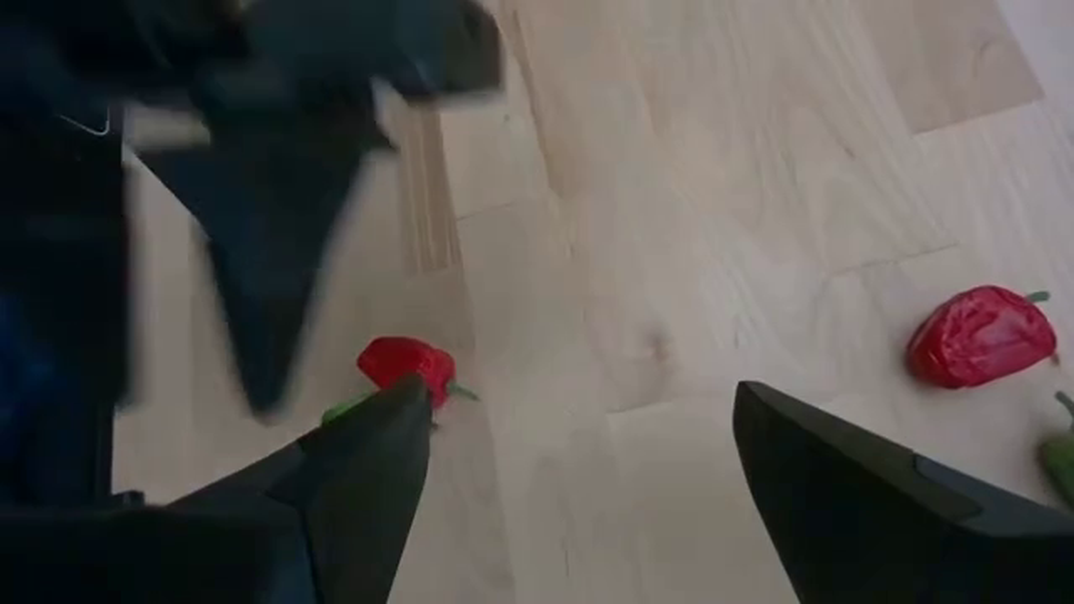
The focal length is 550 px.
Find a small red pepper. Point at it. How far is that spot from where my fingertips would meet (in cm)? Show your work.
Where the fingertips would meet: pixel (593, 398), depth ~ 10.9 cm
Small red pepper: pixel (985, 336), depth ~ 16.9 cm
Forward = object depth - fingertip depth = 16.9 - 10.9 = 6.0 cm
Right of the fingertips ~ 12.9 cm
Down from the fingertips ~ -0.9 cm
Distance = sqrt(forward**2 + right**2 + down**2) = sqrt(6.0**2 + 12.9**2 + (-0.9)**2) = 14.3 cm
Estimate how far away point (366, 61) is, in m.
0.088
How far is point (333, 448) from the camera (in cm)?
7.1
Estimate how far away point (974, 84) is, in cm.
20.8
